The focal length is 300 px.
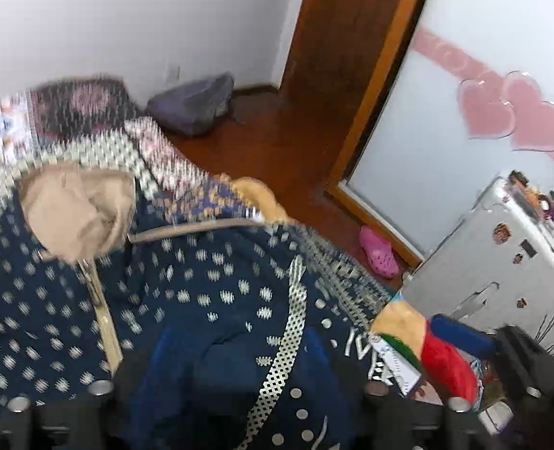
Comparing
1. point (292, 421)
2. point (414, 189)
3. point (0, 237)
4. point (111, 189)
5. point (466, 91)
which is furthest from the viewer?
point (414, 189)

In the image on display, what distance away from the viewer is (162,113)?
1276 mm

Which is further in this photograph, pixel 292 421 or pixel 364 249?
pixel 364 249

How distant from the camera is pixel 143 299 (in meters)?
0.258

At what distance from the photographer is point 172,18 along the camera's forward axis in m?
1.161

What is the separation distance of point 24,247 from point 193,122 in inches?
46.52

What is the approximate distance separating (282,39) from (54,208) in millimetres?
1999

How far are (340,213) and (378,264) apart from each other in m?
0.296

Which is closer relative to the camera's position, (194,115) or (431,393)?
(431,393)

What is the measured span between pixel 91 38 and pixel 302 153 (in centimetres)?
122.9

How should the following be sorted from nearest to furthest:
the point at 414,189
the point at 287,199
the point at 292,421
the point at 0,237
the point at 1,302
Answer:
the point at 292,421, the point at 1,302, the point at 0,237, the point at 414,189, the point at 287,199

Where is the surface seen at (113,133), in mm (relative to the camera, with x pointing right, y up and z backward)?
(-306, 185, -487)

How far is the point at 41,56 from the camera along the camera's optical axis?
789 mm

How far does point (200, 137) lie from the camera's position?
1.433 meters

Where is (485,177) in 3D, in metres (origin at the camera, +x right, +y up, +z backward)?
(0.727, 0.183, -0.828)

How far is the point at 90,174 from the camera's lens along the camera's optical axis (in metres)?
0.351

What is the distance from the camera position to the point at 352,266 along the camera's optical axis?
345 millimetres

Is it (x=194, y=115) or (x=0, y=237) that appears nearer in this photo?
(x=0, y=237)

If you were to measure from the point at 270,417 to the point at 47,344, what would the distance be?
21.1 cm

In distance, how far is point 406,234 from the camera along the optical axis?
117.5 centimetres

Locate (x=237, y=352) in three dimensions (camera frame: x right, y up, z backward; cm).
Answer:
(-2.8, -9.4, -20.2)

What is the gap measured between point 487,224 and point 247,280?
69.8 centimetres

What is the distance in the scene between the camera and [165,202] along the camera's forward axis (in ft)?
1.342
